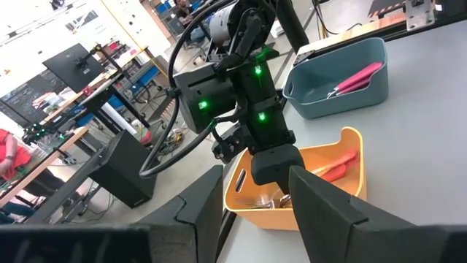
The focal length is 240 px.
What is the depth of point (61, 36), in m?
3.947
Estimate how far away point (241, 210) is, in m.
0.337
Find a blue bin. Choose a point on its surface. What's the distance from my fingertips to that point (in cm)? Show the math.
Where the fingertips would meet: at (257, 175), depth ≈ 11.0 cm
Blue bin: at (319, 73), depth ≈ 57.8 cm
Forward = object depth - fingertip depth = 57.8 - 11.0 = 46.8 cm
Right of the fingertips ≈ 19.7 cm
Down from the fingertips ≈ -16.7 cm
Total distance = √(forward² + right² + down²) = √(46.8² + 19.7² + (-16.7)²) = 53.5 cm
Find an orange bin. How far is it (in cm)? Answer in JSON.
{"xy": [276, 218], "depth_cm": 32.3}
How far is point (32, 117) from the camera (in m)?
3.053
